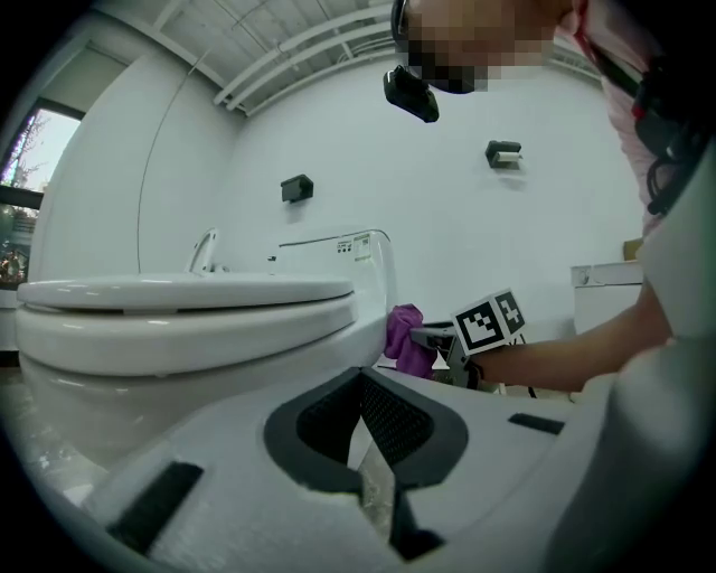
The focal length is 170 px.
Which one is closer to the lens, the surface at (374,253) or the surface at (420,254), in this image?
The surface at (374,253).
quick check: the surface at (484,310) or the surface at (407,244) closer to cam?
The surface at (484,310).
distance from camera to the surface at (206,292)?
0.071 m.
